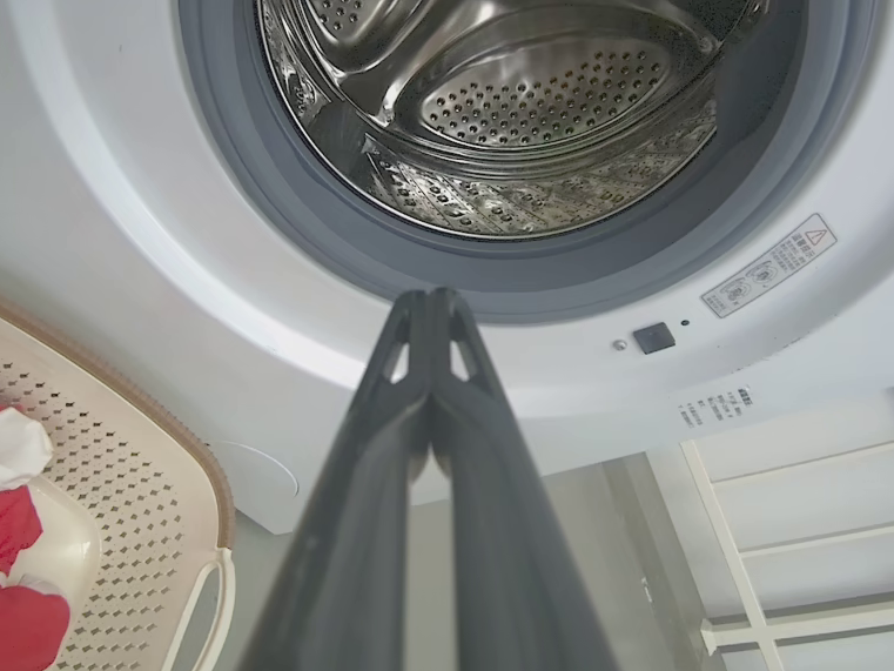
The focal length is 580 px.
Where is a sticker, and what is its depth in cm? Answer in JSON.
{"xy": [805, 243], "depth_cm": 33.6}
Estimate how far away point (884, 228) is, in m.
0.316
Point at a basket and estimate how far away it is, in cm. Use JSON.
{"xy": [132, 498], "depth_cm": 47.5}
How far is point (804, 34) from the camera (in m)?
0.266
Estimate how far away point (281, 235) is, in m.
0.384
